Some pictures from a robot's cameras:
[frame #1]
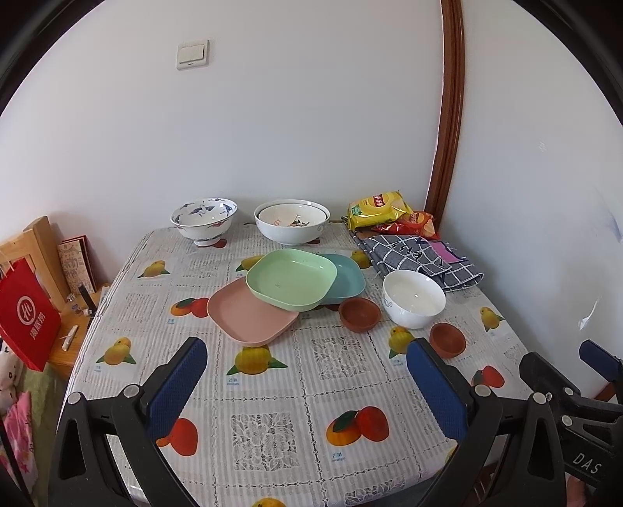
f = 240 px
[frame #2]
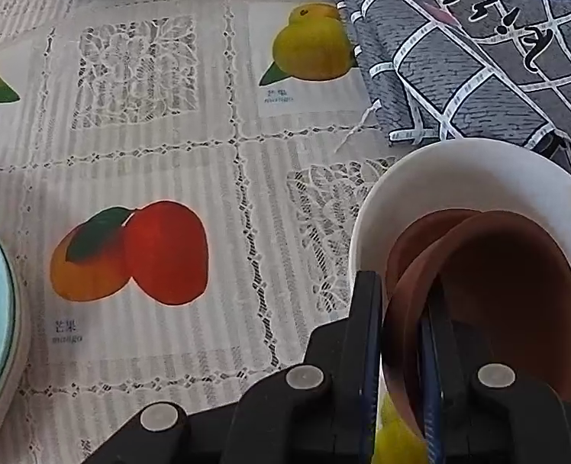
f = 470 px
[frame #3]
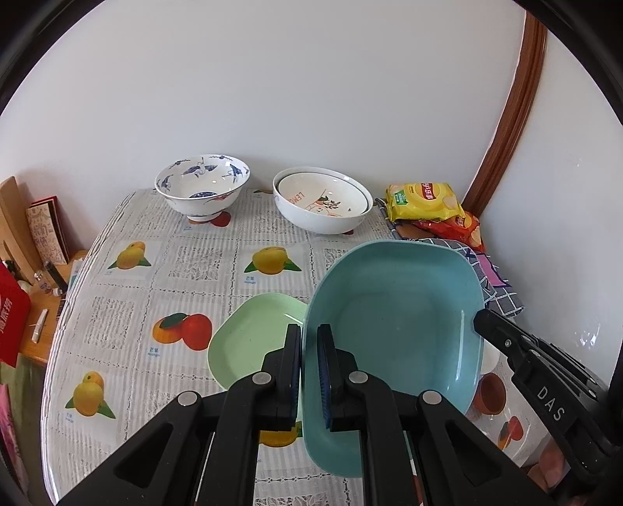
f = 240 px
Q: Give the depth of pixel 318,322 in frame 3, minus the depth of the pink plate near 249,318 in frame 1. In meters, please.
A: -0.26 metres
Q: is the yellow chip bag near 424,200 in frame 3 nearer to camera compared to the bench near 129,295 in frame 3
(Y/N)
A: N
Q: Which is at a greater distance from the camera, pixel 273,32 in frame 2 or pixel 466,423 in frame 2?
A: pixel 273,32 in frame 2
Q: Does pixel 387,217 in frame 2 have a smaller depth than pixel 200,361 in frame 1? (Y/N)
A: N
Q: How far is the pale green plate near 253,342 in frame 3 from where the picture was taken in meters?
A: 0.27 metres
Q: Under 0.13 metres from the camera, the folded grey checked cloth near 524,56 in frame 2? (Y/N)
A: N
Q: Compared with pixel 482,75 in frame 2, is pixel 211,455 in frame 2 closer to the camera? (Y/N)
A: Y
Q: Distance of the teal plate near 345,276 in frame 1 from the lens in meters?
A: 0.50 metres
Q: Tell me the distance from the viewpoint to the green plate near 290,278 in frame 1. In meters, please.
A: 0.44 metres
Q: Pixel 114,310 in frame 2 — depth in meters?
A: 0.21 metres
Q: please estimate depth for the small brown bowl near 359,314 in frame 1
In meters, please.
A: 0.40 metres
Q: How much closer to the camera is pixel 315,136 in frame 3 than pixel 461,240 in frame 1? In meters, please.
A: 0.22 metres
